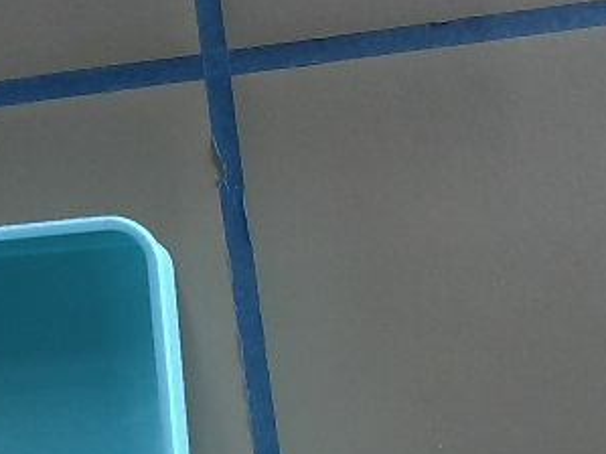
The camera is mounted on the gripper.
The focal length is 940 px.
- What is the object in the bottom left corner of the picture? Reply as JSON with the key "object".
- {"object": "open plastic bin"}
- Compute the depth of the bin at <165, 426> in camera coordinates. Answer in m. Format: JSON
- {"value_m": 0.370}
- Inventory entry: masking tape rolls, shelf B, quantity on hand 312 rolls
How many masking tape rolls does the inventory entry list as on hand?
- 312 rolls
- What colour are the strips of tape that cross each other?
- The strips of tape are blue.
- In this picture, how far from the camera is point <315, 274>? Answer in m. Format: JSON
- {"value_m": 0.372}
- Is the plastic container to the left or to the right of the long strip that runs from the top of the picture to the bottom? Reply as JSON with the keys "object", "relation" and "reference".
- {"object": "plastic container", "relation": "left of", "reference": "long strip"}
